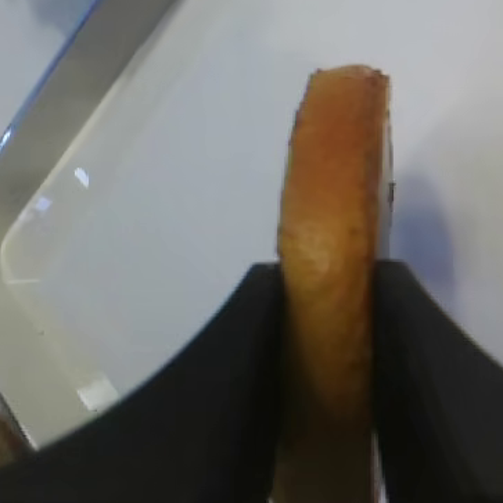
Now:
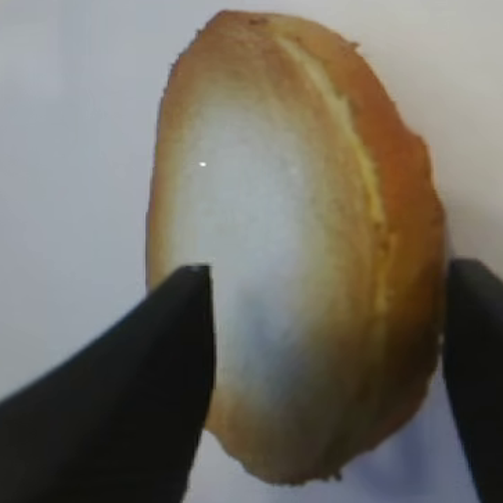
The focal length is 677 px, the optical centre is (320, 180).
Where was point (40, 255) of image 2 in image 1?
[190, 276]
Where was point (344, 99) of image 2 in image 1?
moved
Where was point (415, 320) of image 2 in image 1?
moved
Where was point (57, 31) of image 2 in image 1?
[202, 94]
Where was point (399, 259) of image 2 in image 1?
moved
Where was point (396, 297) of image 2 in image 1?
moved
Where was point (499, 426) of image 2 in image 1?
on the gripper
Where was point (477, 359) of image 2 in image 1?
on the gripper
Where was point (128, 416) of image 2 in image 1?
on the gripper
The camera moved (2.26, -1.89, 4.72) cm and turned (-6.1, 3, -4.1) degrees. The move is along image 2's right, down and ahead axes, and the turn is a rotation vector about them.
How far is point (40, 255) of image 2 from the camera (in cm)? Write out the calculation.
In image 1: (190, 276)
Lens distortion: small
Without the rotation = (190, 276) rotated by (6.1, -3, 4.1) degrees = (150, 193)
Parallax in x = 150 - 40 = 110 px
Pixels from centre = 150 - 320 = -170 px
Depth = (focal length * move right - pixels from centre * move ahead) / parallax = (677 * 2.26 - (-170) * 4.72) / 110 = (1530.02 - (-802.4)) / 110 = 2332.42 / 110 = 21.2 cm
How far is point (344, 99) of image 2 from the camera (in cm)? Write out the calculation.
In image 1: it moved, so can't triangulate
Depth ~ 12.2 cm
